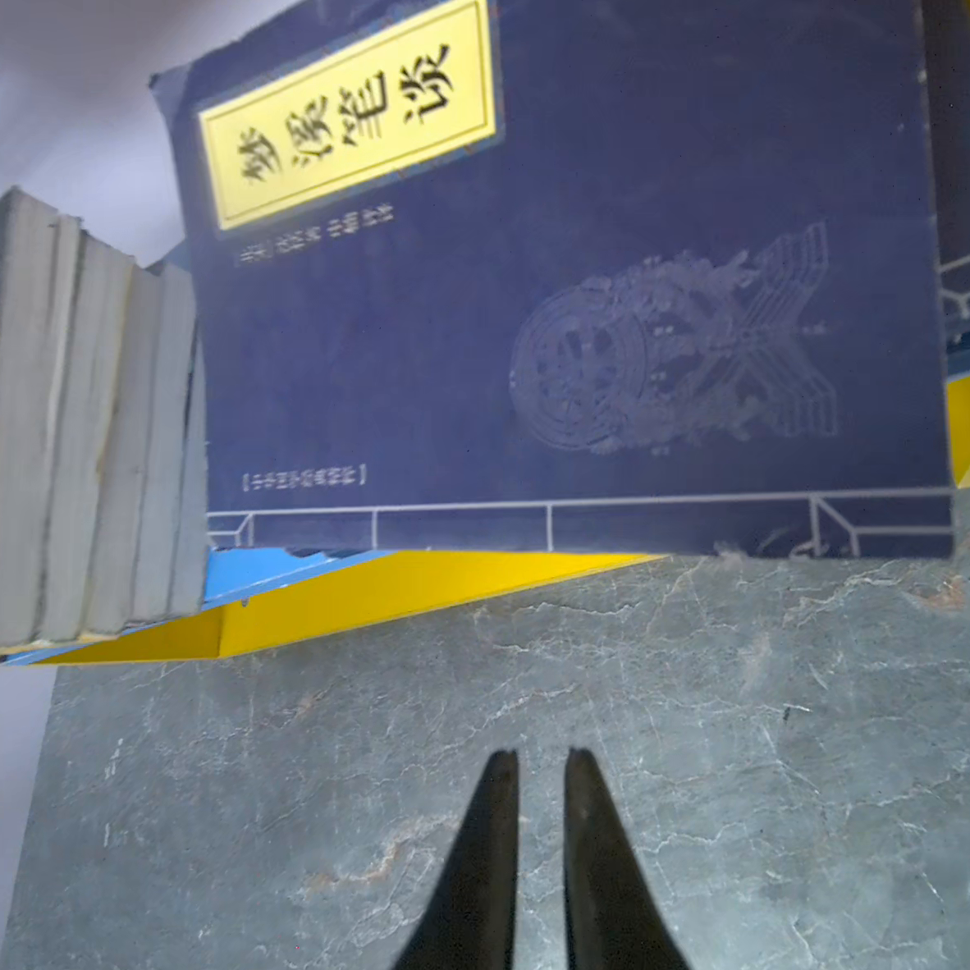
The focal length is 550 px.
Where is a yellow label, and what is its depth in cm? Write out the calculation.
Pixel: (390, 102)
Endpoints: (332, 54), (378, 176)
Apparent size = √((378 − 332)² + (176 − 54)²) = 130 px
Actual size ≈ 3.2 cm
Distance = focal length × actual size ÷ apparent size = 550 × 3.2 ÷ 130 = 13.5 cm
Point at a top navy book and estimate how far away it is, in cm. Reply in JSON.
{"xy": [559, 226], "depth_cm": 11.7}
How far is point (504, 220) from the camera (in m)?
0.12
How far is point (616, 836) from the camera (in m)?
0.07
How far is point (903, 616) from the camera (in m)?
0.23
